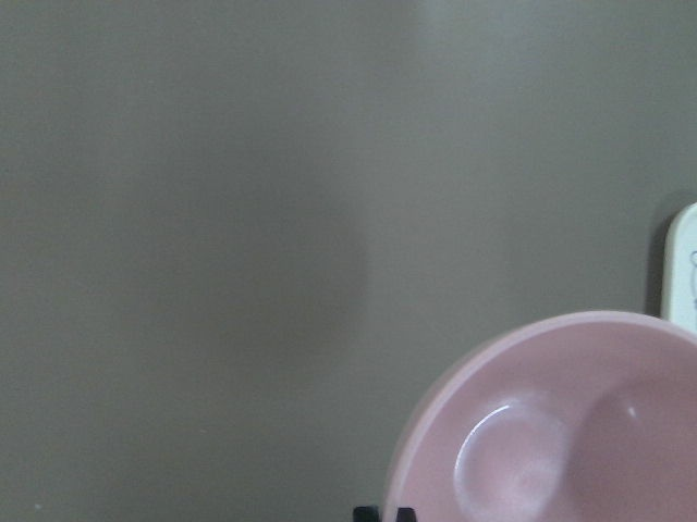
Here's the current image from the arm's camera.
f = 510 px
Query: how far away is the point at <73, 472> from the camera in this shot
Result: 26.4 centimetres
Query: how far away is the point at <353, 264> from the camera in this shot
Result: 30.3 centimetres
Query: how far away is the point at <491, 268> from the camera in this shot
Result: 32.6 centimetres
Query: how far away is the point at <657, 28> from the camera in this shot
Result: 36.3 centimetres
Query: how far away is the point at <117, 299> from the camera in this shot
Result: 27.1 centimetres
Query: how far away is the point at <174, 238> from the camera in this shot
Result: 27.9 centimetres
